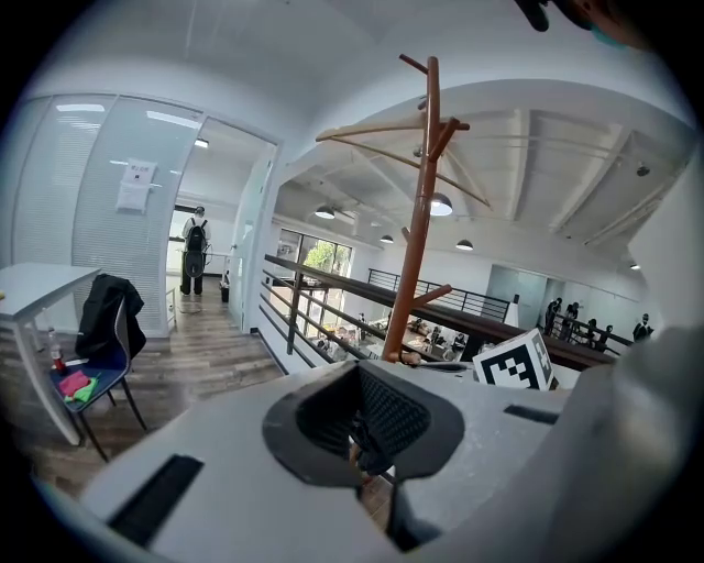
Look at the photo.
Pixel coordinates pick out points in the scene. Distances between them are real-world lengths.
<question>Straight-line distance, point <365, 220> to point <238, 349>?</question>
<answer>190.2in</answer>
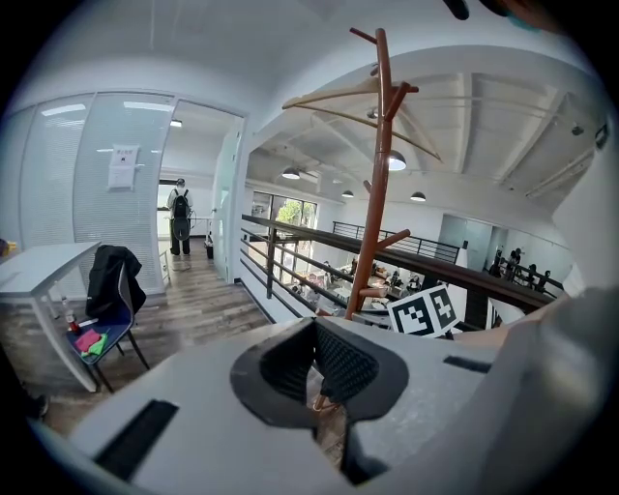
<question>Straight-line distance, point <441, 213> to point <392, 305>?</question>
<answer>225.8in</answer>
